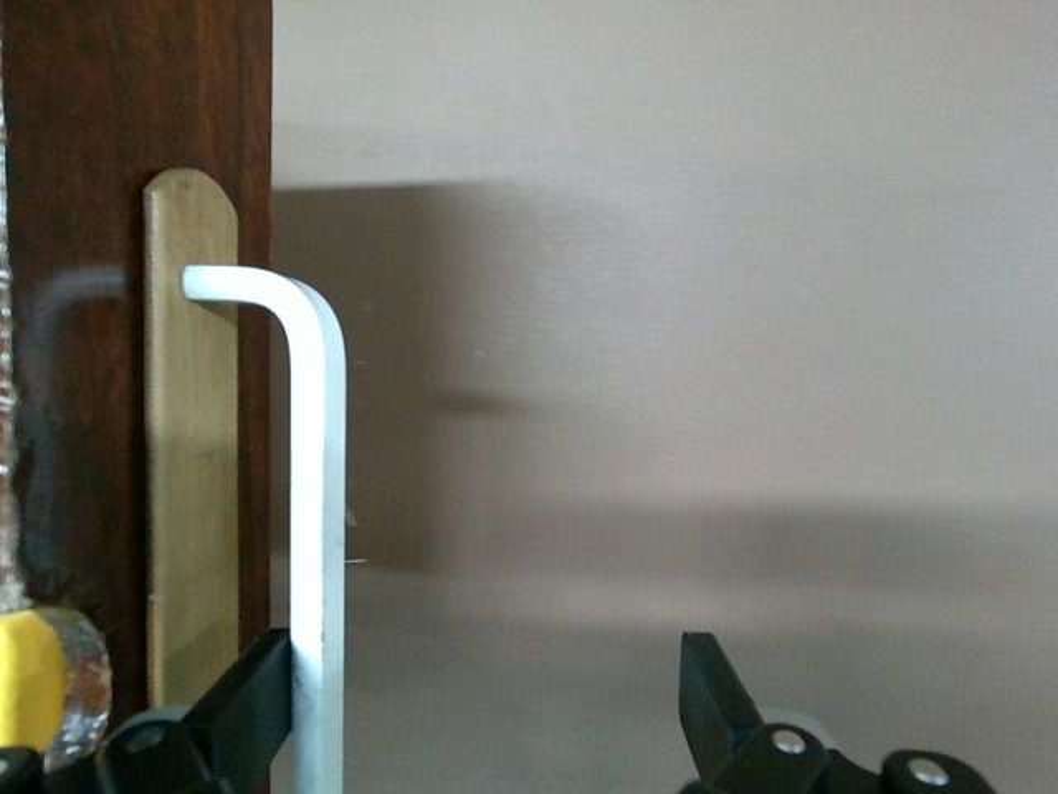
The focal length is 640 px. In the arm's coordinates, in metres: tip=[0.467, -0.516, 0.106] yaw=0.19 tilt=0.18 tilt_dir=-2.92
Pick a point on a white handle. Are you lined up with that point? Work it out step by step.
White handle: pixel (306, 315)
Going straight down, the gripper lands at: (557, 523)
Offset right in the picture ≈ -0.030 m
Offset up in the picture ≈ 0.084 m
Picture right, in the arm's axes = (cos(yaw), sin(yaw)) = (cos(0.19), sin(0.19)) = (0.982, 0.189)
Picture up, in the arm's axes = (-sin(yaw), cos(yaw)) = (-0.189, 0.982)
Move = offset right × picture right + offset up × picture up = -0.030 × (0.982, 0.189) + 0.084 × (-0.189, 0.982) = (-0.045, 0.077) m
New position = tip + move = (0.467, -0.516) + (-0.045, 0.077) = (0.422, -0.439) m
Length of the move = √((-0.045)² + 0.077²) = 0.089 m
Lined up (within 0.02 m)? 0.089 ≥ 0.02, so no
